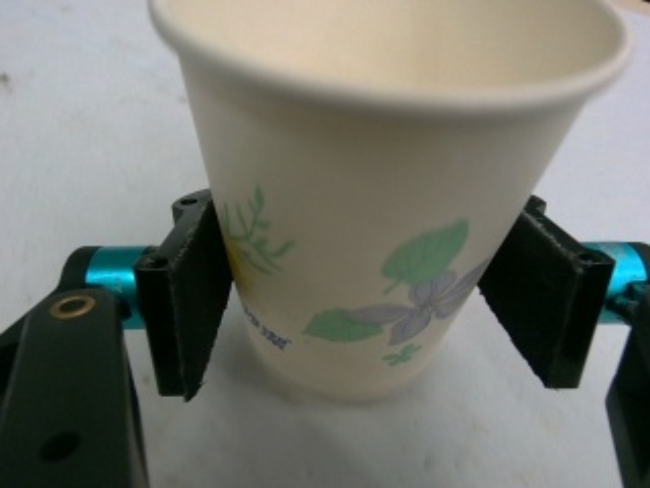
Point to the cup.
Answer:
(376, 192)

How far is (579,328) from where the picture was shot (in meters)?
0.074

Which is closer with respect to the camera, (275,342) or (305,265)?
(305,265)

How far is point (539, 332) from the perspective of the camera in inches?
3.17

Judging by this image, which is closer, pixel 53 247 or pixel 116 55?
pixel 53 247

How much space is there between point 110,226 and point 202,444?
0.074 m

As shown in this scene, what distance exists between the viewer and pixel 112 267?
7.2 cm

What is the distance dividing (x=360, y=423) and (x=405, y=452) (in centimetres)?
1.2

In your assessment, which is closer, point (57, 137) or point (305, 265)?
point (305, 265)

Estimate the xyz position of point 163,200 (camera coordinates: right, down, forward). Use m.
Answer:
(-0.054, -0.015, 0.146)

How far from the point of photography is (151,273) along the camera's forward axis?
6.7cm

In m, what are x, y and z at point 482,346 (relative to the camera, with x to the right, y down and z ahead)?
(0.044, 0.029, 0.125)

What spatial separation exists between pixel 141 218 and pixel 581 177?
0.160 metres

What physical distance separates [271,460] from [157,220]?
0.081m

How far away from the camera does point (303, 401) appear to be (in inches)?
4.44

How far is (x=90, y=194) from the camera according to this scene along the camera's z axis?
146 mm

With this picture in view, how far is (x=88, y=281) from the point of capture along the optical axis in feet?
0.234

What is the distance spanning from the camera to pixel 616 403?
7.3 cm
